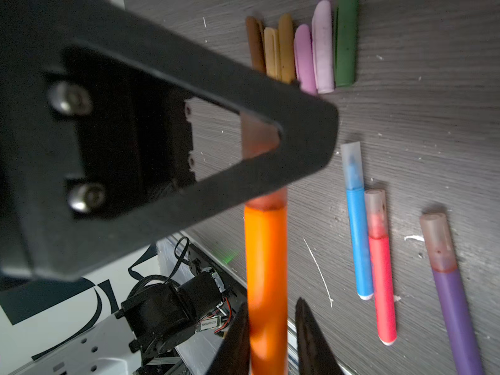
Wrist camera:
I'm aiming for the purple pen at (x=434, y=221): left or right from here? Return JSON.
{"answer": "right"}
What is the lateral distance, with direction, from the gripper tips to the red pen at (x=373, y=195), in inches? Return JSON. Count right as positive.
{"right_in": 3.1}
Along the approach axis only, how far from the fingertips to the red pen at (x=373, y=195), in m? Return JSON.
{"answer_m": 0.083}
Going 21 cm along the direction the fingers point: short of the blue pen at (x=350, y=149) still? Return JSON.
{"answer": false}
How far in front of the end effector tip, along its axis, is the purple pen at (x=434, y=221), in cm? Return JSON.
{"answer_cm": 5.5}
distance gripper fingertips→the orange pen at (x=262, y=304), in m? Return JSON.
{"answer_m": 0.027}
